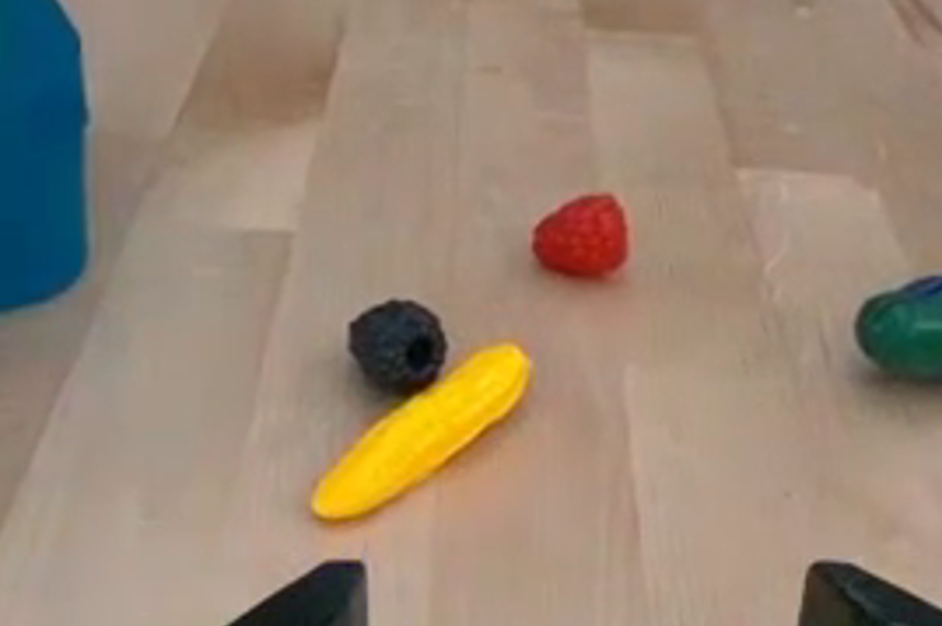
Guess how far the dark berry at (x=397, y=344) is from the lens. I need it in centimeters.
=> 27.2
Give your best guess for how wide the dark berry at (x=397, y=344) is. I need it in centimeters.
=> 2.3
